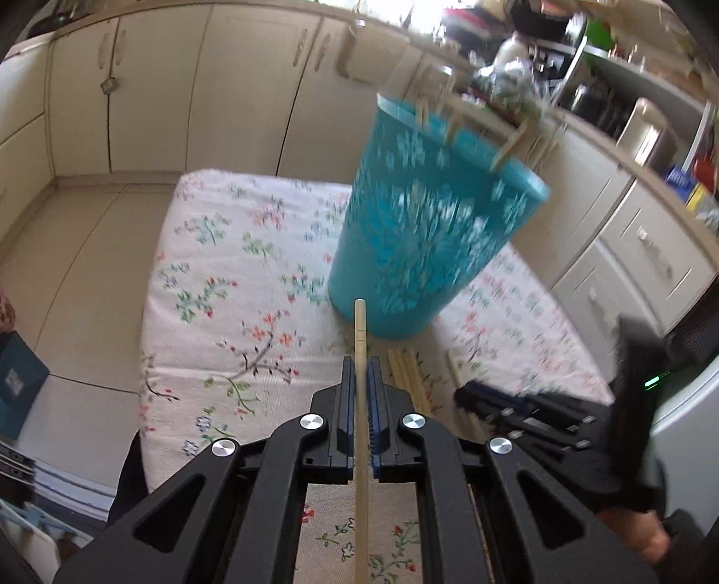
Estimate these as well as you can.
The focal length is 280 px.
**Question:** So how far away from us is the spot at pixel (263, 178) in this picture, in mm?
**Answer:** 322 mm

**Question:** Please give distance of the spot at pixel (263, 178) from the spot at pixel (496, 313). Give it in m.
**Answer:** 0.330 m

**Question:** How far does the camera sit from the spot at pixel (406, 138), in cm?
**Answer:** 12.4 cm

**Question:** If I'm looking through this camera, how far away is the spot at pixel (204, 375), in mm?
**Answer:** 153 mm

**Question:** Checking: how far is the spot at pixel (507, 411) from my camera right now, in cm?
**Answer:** 16.6 cm

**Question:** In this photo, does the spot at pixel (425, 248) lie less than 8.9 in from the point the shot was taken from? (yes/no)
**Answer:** yes

